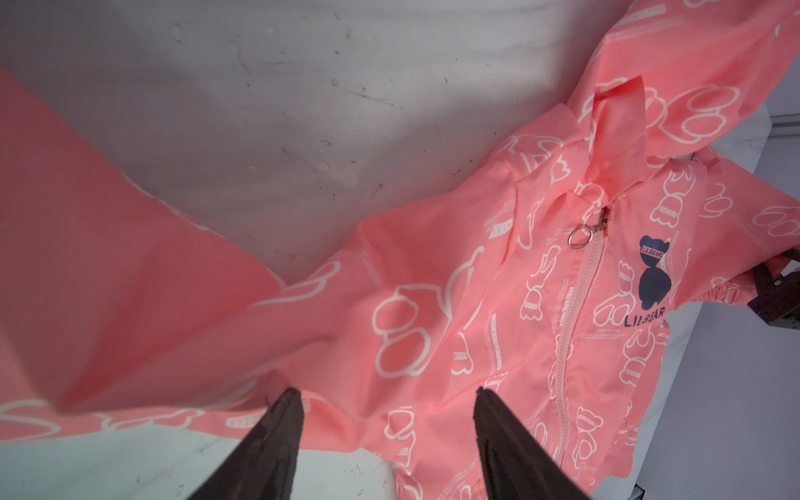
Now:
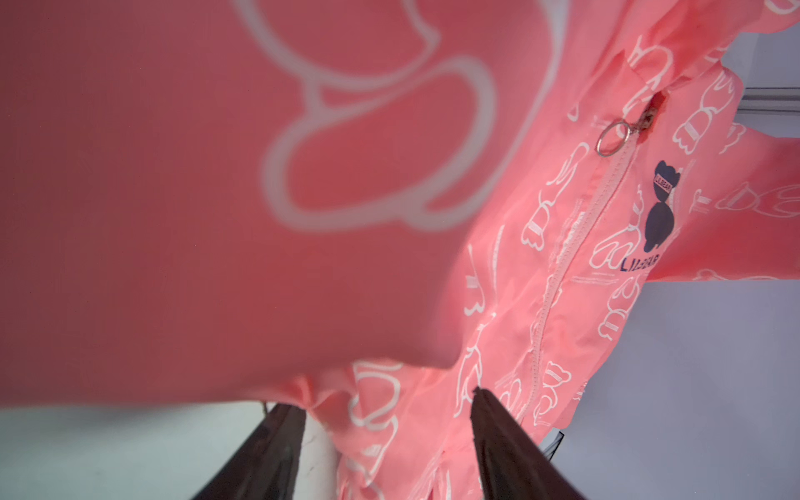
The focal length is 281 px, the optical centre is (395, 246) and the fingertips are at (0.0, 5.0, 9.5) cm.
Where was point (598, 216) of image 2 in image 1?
[589, 288]
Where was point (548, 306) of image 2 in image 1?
[564, 358]
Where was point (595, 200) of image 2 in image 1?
[581, 278]
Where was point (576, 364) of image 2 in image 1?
[607, 409]
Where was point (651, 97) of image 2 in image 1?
[601, 210]
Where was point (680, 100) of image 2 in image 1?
[642, 194]
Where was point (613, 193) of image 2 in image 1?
[595, 271]
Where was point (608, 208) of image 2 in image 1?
[595, 282]
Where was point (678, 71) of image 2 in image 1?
[612, 194]
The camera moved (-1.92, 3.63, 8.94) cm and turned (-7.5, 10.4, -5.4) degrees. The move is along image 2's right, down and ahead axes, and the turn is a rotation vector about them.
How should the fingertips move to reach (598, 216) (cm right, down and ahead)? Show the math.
Same point in image 1: (589, 288)
Lens distortion: small
Corrected for the turn = (589, 288) rotated by (7.5, -10.4, 5.4) degrees = (517, 262)
Disparity in x = 517 − 598 = -81 px
Pixels from centre = 517 − 395 = 122 px
Depth = (focal length × move right − pixels from centre × move ahead) / disparity = (281 × (-1.92) − 122 × 8.94) / (-81) = (-539.52 − 1090.68) / (-81) = -1630.2 / (-81) = 20.1 cm
Right of the camera ≈ 14.6 cm
Down from the camera ≈ -2.0 cm
Offset = (right, down, depth) − fingertips = (14.6, -2.0, 20.1) − (0.0, 5.0, 9.5) = (14.6, -7.0, 10.6) cm
Between the fingers? no
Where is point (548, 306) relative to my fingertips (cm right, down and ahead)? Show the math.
Same point in image 1: (564, 358)
Lens distortion: small
Corrected for the turn = (564, 358) rotated by (7.5, -10.4, 5.4) degrees = (487, 321)
Disparity in x = 487 − 548 = -61 px
Pixels from centre = 487 − 395 = 92 px
Depth = (focal length × move right − pixels from centre × move ahead) / disparity = (281 × (-1.92) − 92 × 8.94) / (-61) = (-539.52 − 822.48) / (-61) = -1362 / (-61) = 22.3 cm
Right of the camera ≈ 12.2 cm
Down from the camera ≈ 4.4 cm
Offset = (right, down, depth) − fingertips = (12.2, 4.4, 22.3) − (0.0, 5.0, 9.5) = (12.2, -0.6, 12.8) cm
Between the fingers? no
